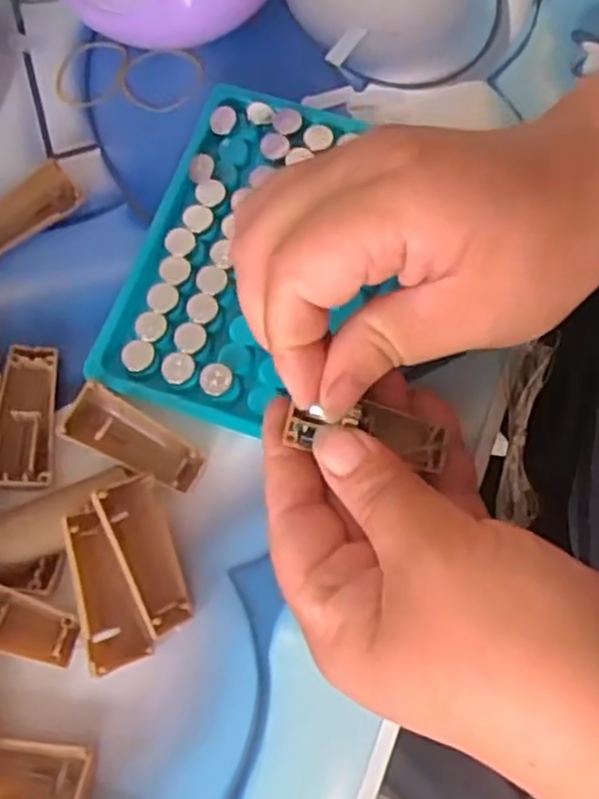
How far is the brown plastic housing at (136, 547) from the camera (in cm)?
24.8
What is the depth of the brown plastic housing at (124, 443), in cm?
26.2
